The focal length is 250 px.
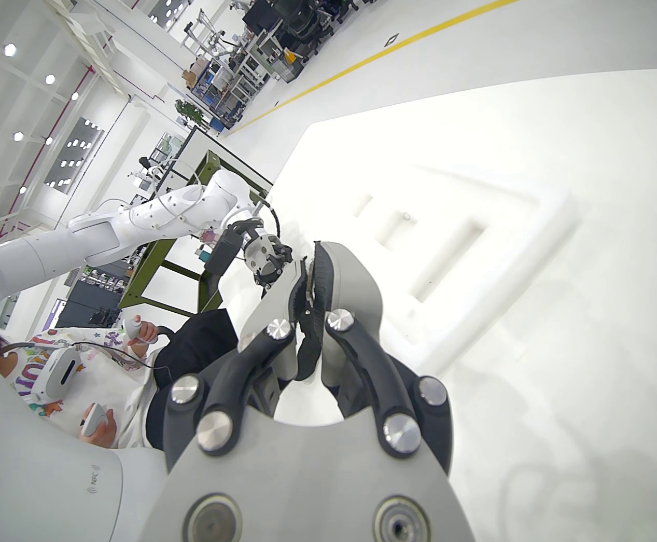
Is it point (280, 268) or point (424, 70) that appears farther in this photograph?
point (424, 70)

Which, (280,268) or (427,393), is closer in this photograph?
(427,393)

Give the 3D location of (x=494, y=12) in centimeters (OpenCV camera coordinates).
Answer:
(98.4, -150.8, 130.1)

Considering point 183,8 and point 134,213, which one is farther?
point 183,8

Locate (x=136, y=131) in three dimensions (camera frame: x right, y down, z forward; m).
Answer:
(-4.388, -3.161, 5.185)

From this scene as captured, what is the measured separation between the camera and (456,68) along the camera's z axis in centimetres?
135.5

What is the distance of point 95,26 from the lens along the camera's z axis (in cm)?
343.1

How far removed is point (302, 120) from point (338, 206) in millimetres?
2955

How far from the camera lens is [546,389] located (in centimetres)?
19.6

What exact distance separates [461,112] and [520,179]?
0.632 feet

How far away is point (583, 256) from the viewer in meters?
0.207

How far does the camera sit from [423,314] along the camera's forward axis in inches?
10.07

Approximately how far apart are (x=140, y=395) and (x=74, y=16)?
6.099 m

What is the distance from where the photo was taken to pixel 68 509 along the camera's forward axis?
9.26 inches

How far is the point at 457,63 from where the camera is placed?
54.02 inches

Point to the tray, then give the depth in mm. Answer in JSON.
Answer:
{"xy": [520, 240], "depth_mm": 217}

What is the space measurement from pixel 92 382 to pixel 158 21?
23.159 ft

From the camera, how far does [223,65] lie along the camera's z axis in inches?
177.15
